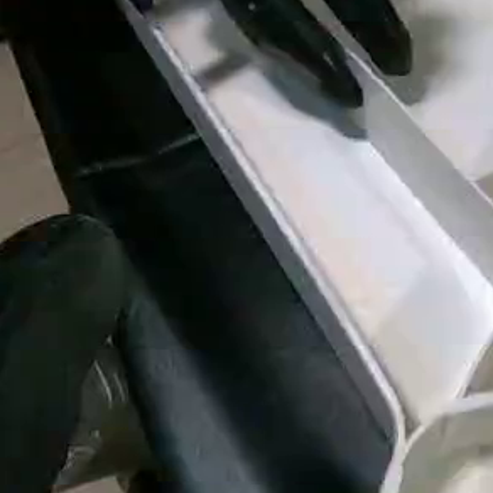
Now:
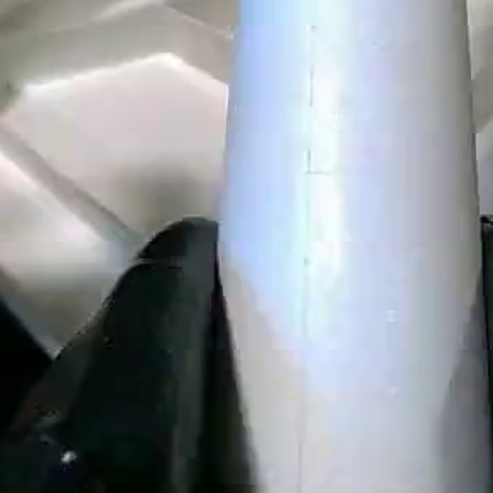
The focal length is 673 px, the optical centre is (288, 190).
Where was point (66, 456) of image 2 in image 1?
on the gripper
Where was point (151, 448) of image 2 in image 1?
on the gripper
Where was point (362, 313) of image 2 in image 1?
out of view
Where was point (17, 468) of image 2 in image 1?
on the gripper
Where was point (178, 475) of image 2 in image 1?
on the gripper
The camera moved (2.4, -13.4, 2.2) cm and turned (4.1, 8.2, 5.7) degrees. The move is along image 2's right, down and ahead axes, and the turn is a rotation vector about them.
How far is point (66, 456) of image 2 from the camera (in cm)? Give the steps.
Match in image 1: it moves with the camera, so can't triangulate
Estimated depth ≈ 6.4 cm
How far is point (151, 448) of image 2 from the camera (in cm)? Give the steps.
Match in image 1: it moves with the camera, so can't triangulate
Estimated depth ≈ 6.8 cm
